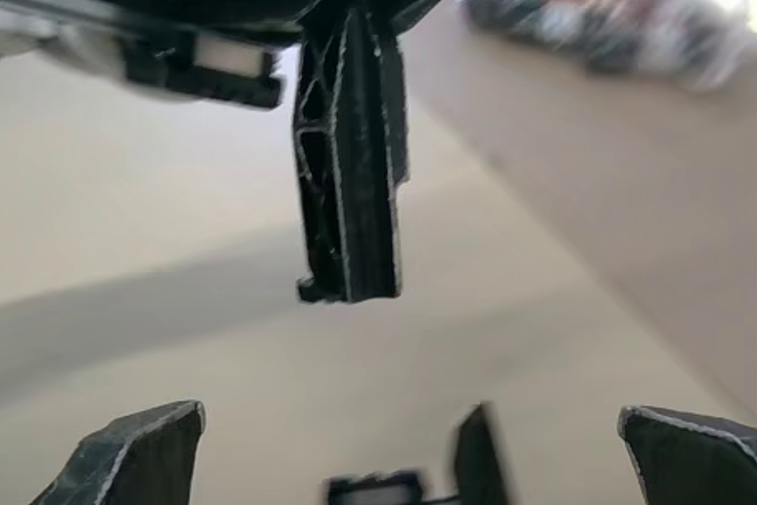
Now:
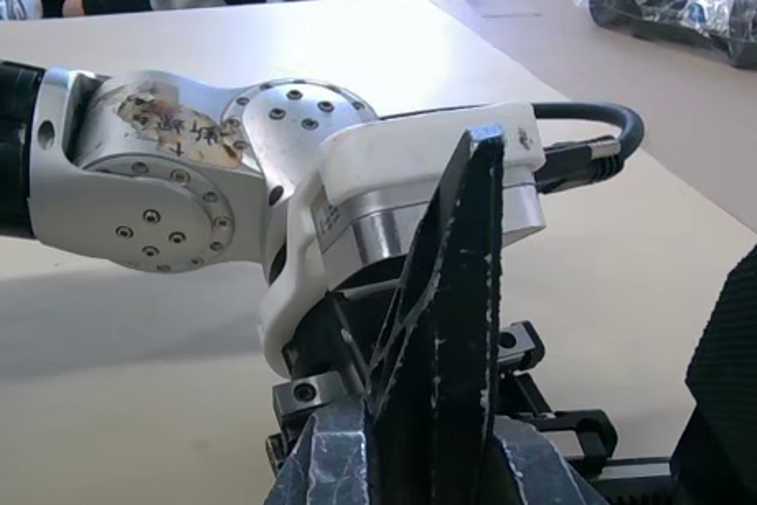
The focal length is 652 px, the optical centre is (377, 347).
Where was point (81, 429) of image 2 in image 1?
hidden
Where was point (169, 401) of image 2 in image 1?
hidden
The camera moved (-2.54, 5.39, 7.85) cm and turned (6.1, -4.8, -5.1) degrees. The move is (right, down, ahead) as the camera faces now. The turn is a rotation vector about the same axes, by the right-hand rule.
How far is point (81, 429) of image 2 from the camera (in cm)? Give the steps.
In image 1: hidden, so can't triangulate
Depth by eye ≈ 22.5 cm
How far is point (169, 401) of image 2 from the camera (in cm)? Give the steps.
In image 1: hidden, so can't triangulate
Depth by eye ≈ 23.7 cm
